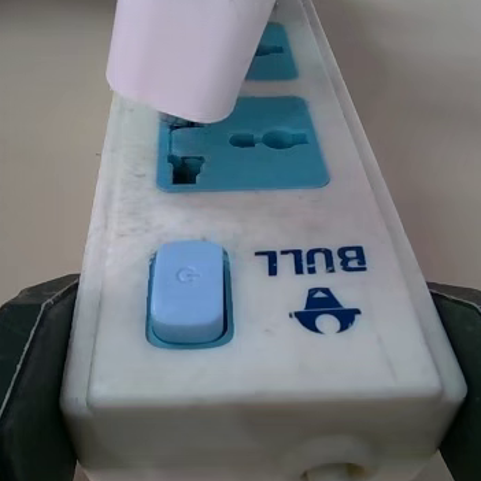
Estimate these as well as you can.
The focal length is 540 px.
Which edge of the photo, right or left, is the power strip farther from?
Left

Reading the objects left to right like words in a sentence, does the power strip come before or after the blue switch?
After

